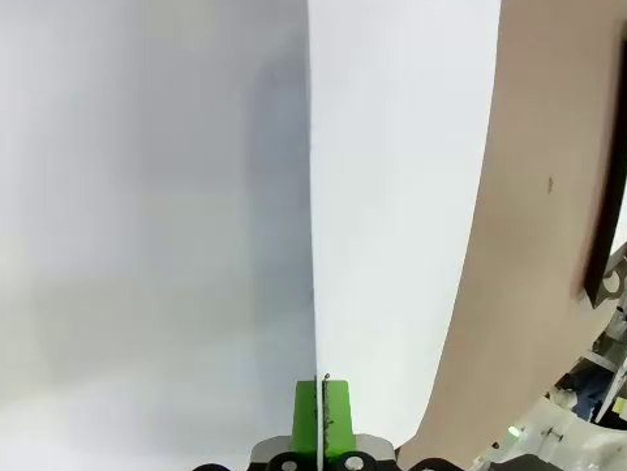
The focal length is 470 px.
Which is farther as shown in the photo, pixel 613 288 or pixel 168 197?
pixel 613 288

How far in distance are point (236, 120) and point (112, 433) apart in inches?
5.69

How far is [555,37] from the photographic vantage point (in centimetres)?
34.1

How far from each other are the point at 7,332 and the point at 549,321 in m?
0.566

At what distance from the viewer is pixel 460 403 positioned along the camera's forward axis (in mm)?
424

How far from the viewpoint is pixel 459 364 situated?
389 millimetres

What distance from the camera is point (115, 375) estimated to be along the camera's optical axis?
176 mm

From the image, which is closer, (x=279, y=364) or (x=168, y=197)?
(x=168, y=197)

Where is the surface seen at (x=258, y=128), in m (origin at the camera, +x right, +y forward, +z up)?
(-0.022, 0.187, 0.043)

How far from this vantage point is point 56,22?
0.411 ft

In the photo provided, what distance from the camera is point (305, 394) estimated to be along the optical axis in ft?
0.426

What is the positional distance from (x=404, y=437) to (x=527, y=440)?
651mm

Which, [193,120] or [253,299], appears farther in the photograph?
[253,299]

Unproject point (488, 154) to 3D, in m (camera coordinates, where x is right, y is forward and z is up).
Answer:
(0.123, 0.314, 0.058)

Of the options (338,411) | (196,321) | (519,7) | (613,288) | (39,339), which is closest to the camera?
(338,411)

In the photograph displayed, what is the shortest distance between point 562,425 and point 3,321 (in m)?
0.972

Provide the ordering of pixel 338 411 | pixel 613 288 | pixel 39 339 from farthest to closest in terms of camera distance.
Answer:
pixel 613 288 > pixel 39 339 > pixel 338 411

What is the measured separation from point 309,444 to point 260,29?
14.8 centimetres

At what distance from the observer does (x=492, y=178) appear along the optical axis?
0.326 m

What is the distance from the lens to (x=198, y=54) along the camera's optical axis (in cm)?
16.1

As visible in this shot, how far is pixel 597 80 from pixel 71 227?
0.511 metres

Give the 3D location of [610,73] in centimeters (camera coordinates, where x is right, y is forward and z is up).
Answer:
(34.9, 45.6, 19.4)

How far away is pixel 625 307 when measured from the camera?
213.1cm
